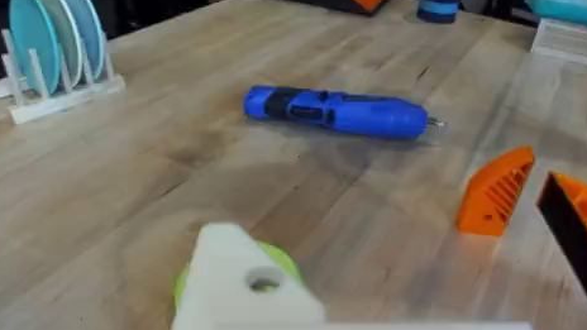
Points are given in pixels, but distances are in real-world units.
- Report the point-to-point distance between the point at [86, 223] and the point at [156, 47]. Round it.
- 37 centimeters
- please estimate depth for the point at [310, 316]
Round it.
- 10 centimeters
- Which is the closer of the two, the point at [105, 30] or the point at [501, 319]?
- the point at [501, 319]
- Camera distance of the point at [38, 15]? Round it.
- 51 centimeters
